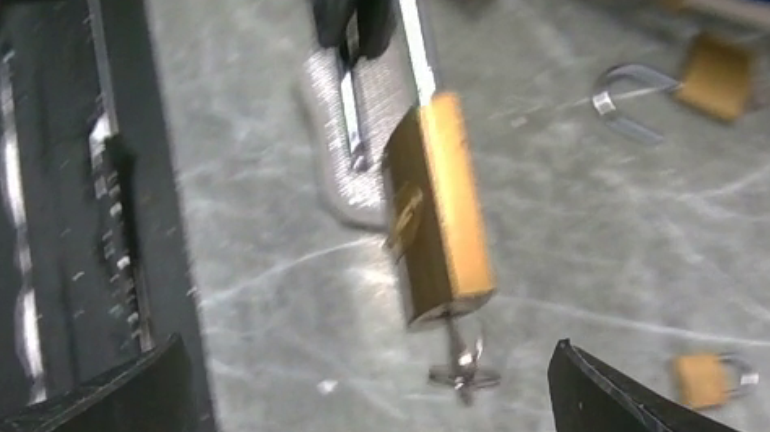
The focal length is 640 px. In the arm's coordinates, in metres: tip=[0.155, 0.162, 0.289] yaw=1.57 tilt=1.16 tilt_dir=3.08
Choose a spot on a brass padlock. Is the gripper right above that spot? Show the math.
Brass padlock: pixel (436, 239)
Spot straight below the gripper: (329, 429)
Error right in the picture ~ 0.014 m
Error up in the picture ~ 0.024 m
Picture right, in the arm's axes = (cos(yaw), sin(yaw)) = (cos(1.57), sin(1.57)) = (0.001, 1.000)
Picture up, in the arm's axes = (-sin(yaw), cos(yaw)) = (-1.000, 0.001)
Move = error right * picture right + error up * picture up = 0.014 * (0.001, 1.000) + 0.024 * (-1.000, 0.001) = (-0.024, 0.014) m
New position = tip + move = (0.155, 0.162) + (-0.024, 0.014) = (0.131, 0.176) m
Length of the move = sqrt((-0.024)**2 + 0.014**2) = 0.028 m
Lined up (within 0.02 m)? 0.028 >= 0.02, so no
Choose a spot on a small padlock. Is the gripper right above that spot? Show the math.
Small padlock: pixel (710, 377)
Spot straight below the gripper: (329, 429)
Error right in the picture ~ 0.262 m
Error up in the picture ~ 0.035 m
Picture right, in the arm's axes = (cos(yaw), sin(yaw)) = (cos(1.57), sin(1.57)) = (0.001, 1.000)
Picture up, in the arm's axes = (-sin(yaw), cos(yaw)) = (-1.000, 0.001)
Move = error right * picture right + error up * picture up = 0.262 * (0.001, 1.000) + 0.035 * (-1.000, 0.001) = (-0.035, 0.262) m
New position = tip + move = (0.155, 0.162) + (-0.035, 0.262) = (0.120, 0.424) m
Length of the move = sqrt((-0.035)**2 + 0.262**2) = 0.264 m
Lined up (within 0.02 m)? 0.264 >= 0.02, so no
